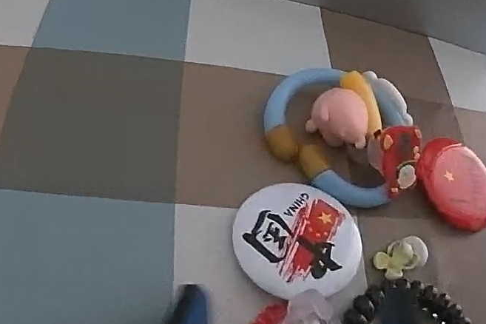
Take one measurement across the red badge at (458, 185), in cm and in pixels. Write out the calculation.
Actual span ≈ 4.2 cm
Edge pixels: (432, 139), (483, 228)
Span in pixels = sqrt((483 - 432)^2 + (228 - 139)^2) = 103 px
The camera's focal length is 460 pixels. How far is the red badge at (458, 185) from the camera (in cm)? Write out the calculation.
Depth = focal length * actual span / span in pixels = 460 * 4.2 / 103 = 18.8 cm
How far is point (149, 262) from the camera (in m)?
0.129
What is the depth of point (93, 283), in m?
0.121
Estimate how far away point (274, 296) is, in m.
0.137
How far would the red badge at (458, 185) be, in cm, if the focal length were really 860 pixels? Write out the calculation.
Depth = focal length * actual span / span in pixels = 860 * 4.2 / 103 = 35.1 cm
